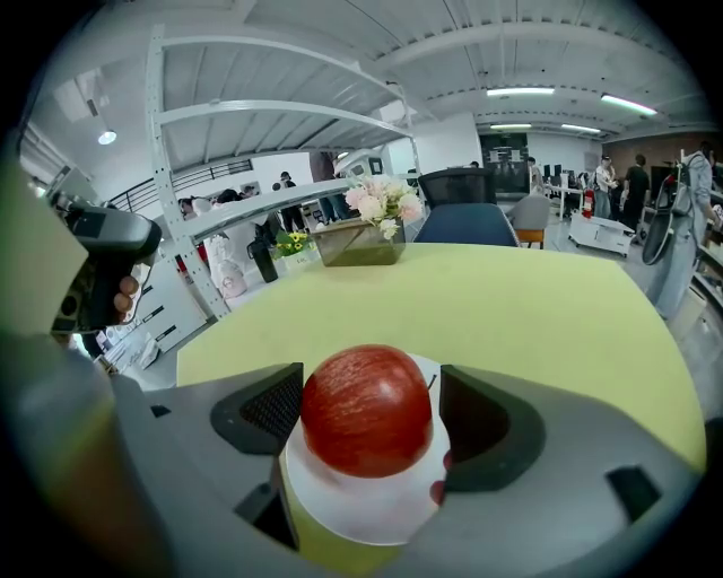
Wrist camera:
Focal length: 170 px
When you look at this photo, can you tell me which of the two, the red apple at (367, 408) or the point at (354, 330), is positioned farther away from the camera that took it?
the point at (354, 330)
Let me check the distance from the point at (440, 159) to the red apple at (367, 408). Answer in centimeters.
602.0 cm
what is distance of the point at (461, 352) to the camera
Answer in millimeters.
159 mm
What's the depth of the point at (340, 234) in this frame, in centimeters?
38.7 cm
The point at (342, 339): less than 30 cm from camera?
yep
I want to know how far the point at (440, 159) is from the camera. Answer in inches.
165.5 in
